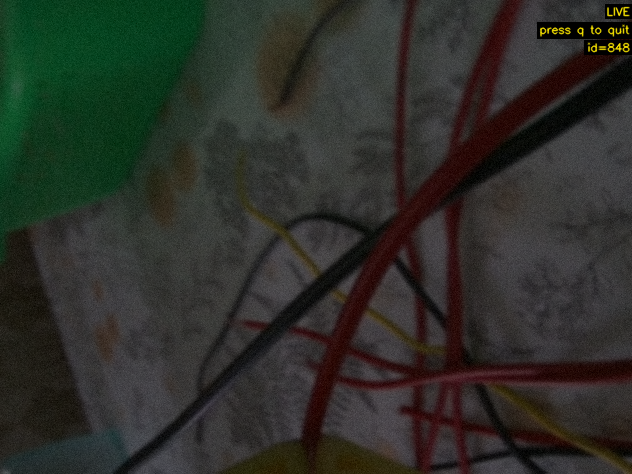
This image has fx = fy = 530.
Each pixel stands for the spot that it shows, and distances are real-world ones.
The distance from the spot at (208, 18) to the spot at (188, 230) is 11.8 centimetres.
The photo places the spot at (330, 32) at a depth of 20.0 centimetres.
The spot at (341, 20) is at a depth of 19.5 centimetres.
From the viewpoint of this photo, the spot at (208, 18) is 25.8 centimetres away.
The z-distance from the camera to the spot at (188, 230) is 31.2 centimetres.
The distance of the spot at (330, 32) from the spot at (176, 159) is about 14.1 centimetres.
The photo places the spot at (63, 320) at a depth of 57.1 centimetres.
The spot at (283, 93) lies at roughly 22.2 centimetres from the camera.
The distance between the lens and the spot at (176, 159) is 30.7 centimetres.
